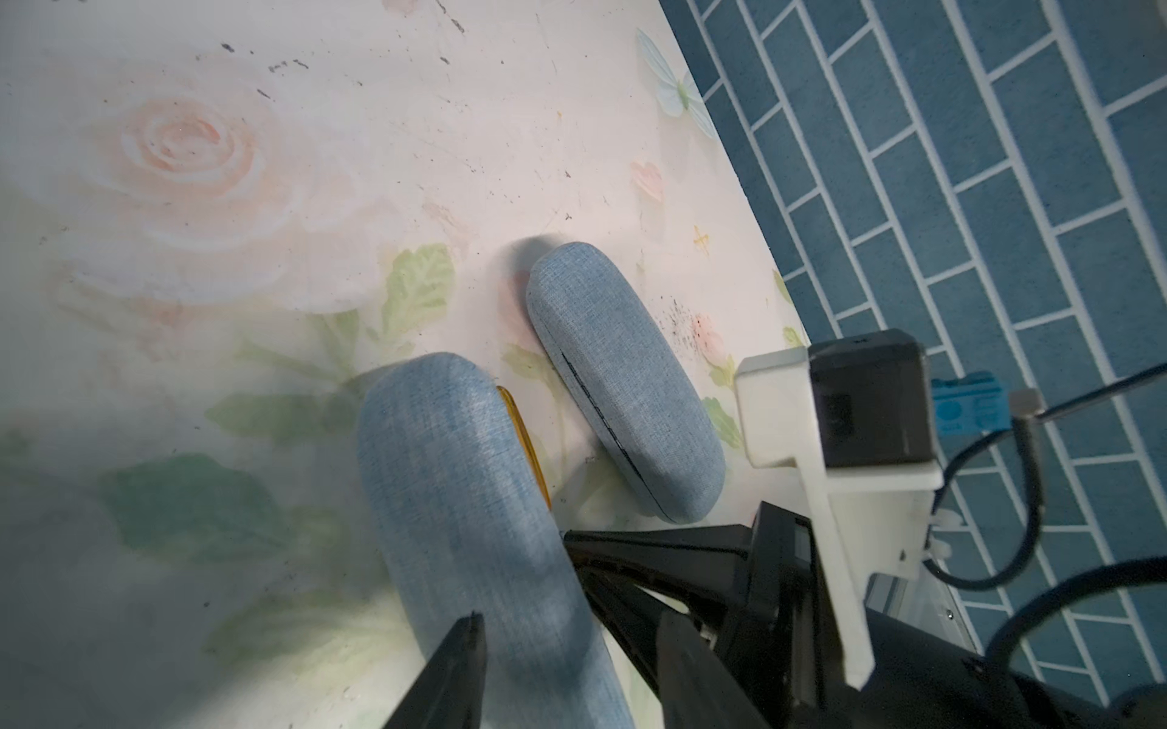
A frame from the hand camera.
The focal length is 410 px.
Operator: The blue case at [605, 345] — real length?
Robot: 15.4 centimetres
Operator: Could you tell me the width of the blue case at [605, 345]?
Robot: 5.7 centimetres
